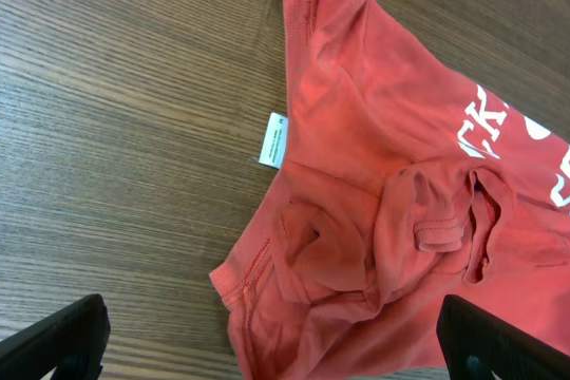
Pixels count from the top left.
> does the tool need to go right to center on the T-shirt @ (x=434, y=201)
Yes.
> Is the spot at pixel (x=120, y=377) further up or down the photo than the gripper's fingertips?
Down.
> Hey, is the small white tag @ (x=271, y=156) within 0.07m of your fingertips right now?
No.
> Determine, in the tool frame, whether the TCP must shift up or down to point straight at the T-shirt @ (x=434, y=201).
Down.
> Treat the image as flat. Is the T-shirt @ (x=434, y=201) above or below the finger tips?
Above.
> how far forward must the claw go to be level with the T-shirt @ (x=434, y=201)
5.5in.
